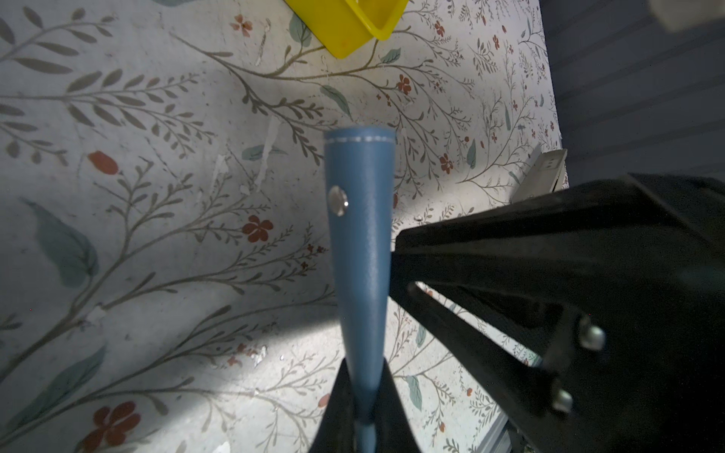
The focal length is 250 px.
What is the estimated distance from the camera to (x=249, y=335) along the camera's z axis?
12.6 centimetres

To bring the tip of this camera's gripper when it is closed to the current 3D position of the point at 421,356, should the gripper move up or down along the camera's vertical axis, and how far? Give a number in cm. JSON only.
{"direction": "down", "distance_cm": 4.4}

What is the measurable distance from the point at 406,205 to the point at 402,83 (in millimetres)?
94

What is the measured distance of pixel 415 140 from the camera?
0.21m

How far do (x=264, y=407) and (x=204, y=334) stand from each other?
48mm

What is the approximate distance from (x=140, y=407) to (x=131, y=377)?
12mm

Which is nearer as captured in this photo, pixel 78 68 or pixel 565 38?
pixel 78 68

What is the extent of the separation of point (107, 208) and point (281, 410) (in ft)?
0.38

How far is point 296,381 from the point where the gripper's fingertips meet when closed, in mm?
62

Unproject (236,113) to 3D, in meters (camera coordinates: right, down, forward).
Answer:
(-0.063, -0.054, 0.129)

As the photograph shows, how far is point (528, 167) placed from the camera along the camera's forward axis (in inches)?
14.01

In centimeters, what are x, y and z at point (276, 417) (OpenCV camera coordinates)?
(-4.4, 9.2, 13.0)

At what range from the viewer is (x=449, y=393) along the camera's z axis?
0.710 ft

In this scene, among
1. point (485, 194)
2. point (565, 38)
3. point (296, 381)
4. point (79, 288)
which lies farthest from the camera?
point (565, 38)

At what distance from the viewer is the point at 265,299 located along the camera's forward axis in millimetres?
131

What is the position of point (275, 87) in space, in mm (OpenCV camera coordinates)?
(-48, -73, 143)

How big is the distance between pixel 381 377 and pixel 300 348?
7.5 cm

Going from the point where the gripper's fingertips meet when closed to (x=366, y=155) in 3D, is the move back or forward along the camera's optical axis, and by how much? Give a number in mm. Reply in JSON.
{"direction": "back", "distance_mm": 40}

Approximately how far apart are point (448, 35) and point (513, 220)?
0.826ft

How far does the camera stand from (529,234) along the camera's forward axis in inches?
3.22

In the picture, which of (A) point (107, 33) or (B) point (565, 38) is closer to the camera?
(A) point (107, 33)

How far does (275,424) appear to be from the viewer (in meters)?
0.13

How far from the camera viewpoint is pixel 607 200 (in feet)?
0.23

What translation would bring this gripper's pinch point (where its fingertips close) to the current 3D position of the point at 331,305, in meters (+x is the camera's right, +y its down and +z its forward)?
(-0.018, -0.006, 0.059)

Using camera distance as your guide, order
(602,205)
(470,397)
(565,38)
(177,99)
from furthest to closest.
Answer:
(565,38)
(470,397)
(177,99)
(602,205)

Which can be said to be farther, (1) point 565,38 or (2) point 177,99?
(1) point 565,38

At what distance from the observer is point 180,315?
110 millimetres
